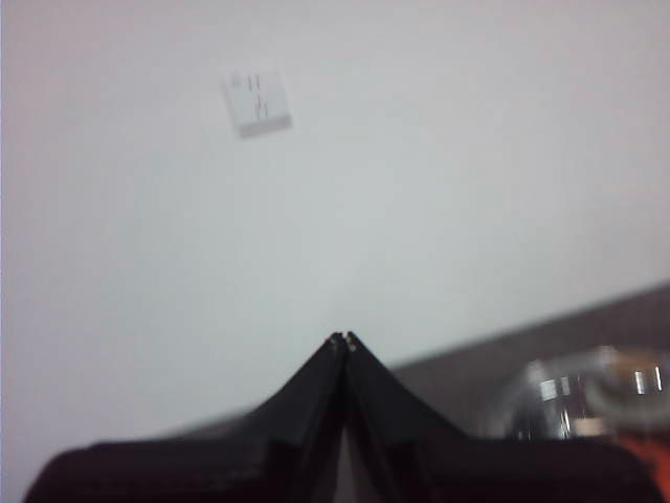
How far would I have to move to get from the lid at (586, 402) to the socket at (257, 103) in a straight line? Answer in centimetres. Straight line: 59.2 cm.
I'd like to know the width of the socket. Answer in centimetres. It measures about 9.1 cm.
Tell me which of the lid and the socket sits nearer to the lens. It's the lid.
